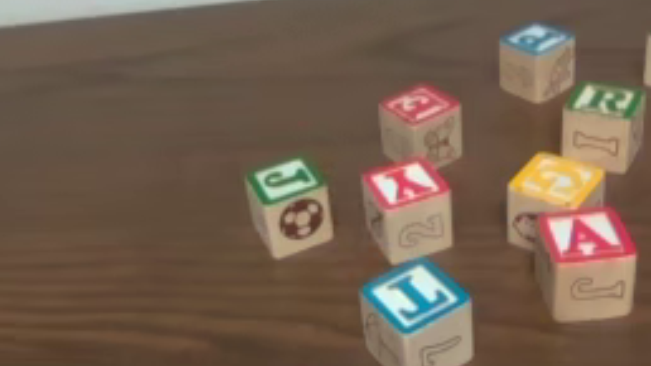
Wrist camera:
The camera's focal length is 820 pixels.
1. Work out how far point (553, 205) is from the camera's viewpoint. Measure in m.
0.335 m
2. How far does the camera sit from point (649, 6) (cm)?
52.8 cm
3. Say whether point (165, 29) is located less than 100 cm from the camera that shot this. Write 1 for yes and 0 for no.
1
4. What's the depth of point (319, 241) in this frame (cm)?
37.6 cm
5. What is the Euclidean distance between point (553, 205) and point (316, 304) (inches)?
4.1 in
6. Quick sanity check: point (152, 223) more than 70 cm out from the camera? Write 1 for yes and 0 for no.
0
